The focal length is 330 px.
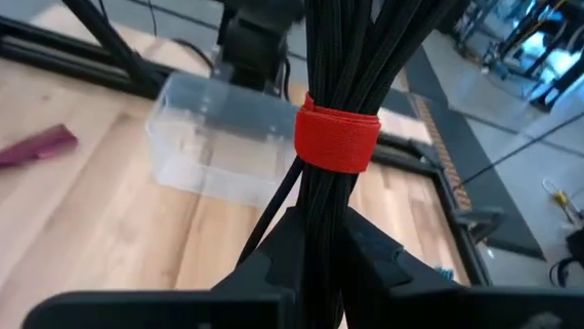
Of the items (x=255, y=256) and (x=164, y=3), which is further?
(x=164, y=3)

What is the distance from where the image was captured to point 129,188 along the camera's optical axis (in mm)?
387

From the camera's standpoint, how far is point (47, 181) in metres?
0.36

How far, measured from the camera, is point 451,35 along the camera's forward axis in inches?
171.65

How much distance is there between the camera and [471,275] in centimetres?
46.6

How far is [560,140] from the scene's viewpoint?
3162 mm

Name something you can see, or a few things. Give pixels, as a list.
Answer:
- black-and-red cable (335, 130)

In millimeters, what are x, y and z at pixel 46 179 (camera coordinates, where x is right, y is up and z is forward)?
(-268, -17, 359)

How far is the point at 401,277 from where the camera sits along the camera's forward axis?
63 mm

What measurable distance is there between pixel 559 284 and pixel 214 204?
2.11 metres

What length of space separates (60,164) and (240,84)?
0.813 ft

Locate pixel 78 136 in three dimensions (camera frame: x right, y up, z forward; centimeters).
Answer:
(-26.6, 3.5, 41.1)

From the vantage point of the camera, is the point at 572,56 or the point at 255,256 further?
the point at 572,56

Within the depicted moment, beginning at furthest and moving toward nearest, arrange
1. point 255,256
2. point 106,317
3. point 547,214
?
1. point 547,214
2. point 255,256
3. point 106,317

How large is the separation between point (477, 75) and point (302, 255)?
14.111ft

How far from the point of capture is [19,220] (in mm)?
322

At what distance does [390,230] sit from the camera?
0.48 m

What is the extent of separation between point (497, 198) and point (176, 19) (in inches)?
99.08
